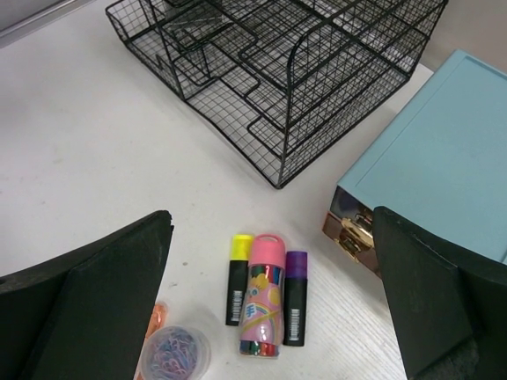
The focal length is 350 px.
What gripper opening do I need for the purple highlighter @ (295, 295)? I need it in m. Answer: 0.025 m
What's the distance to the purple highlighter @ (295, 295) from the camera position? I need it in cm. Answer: 39.8 cm
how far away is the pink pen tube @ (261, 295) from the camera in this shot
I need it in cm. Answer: 37.6 cm
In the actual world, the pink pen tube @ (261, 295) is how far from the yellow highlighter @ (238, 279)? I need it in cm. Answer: 4.6 cm
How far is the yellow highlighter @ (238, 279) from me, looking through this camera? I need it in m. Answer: 0.411 m
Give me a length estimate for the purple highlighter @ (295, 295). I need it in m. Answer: 0.104 m
